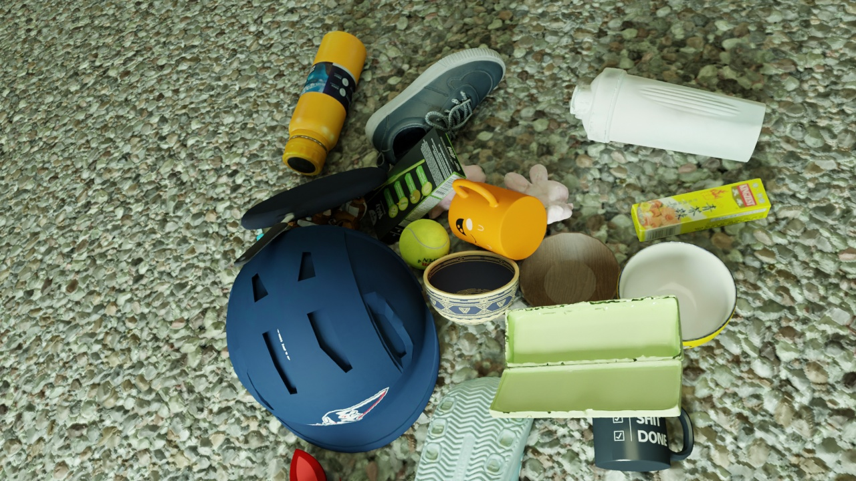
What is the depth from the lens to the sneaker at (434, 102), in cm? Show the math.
Edge pixels: (372, 145), (500, 56)
Physical size across the view ≈ 22.2 cm
Apparent size = √((500 − 372)² + (145 − 56)²) = 156 px
Focal length ≈ 610 px
Distance from the camera = focal length × physical size ÷ apparent size = 610 × 22.2 ÷ 156 = 86.8 cm
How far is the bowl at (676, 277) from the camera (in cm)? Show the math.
Edge pixels: (636, 253), (727, 323)
Physical size across the view ≈ 12.6 cm
Apparent size = √((727 − 636)² + (323 − 253)²) = 115 px
Distance from the camera = focal length × physical size ÷ apparent size = 610 × 12.6 ÷ 115 = 66.8 cm
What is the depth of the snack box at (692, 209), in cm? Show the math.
Edge pixels: (633, 224), (768, 196)
Physical size across the view ≈ 16.3 cm
Apparent size = √((768 − 633)² + (224 − 196)²) = 138 px
Distance from the camera = focal length × physical size ÷ apparent size = 610 × 16.3 ÷ 138 = 72.1 cm
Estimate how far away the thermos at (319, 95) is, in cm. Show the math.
Edge pixels: (349, 33), (298, 173)
Physical size across the view ≈ 23.2 cm
Apparent size = √((349 − 298)² + (173 − 33)²) = 149 px
Distance from the camera = focal length × physical size ÷ apparent size = 610 × 23.2 ÷ 149 = 95.0 cm
